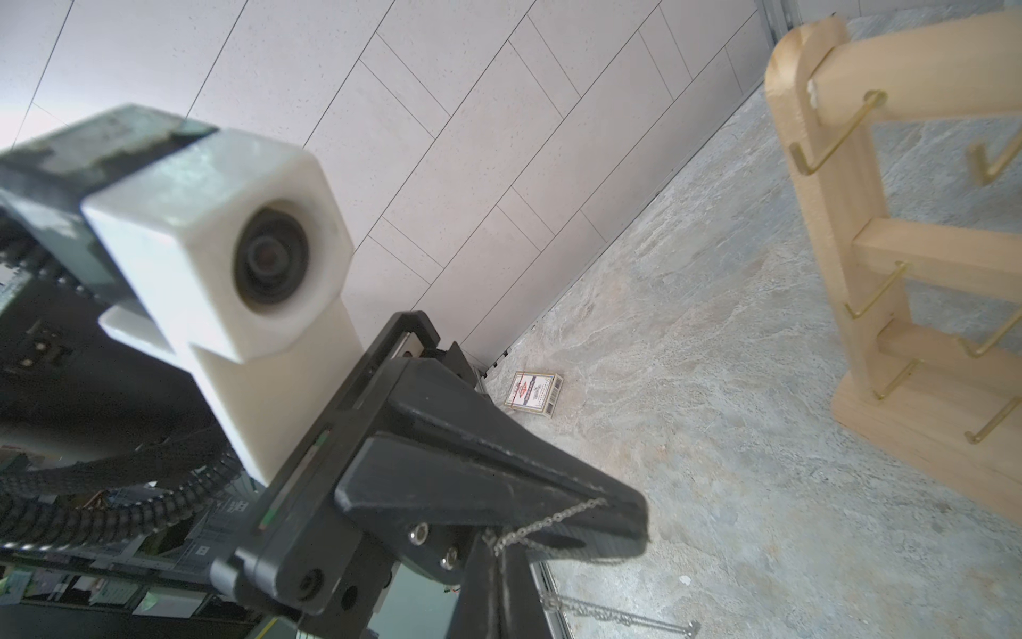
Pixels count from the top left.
Input: Which is the far one, the wooden stand or the small printed box?
1: the wooden stand
2: the small printed box
Output: 2: the small printed box
Input: Any idea how wide the small printed box is?
1: 0.105m
2: 0.192m
3: 0.058m
4: 0.032m
Output: 3: 0.058m
Input: What's the distance from my viewpoint to the brass hook at 874,98?
1: 0.085m
2: 0.125m
Output: 2: 0.125m
Input: Estimate the true distance between the small printed box at 534,393 and the wooden stand at 910,365.
1: 1.615m
2: 0.797m
3: 0.393m
4: 3.273m
Output: 3: 0.393m
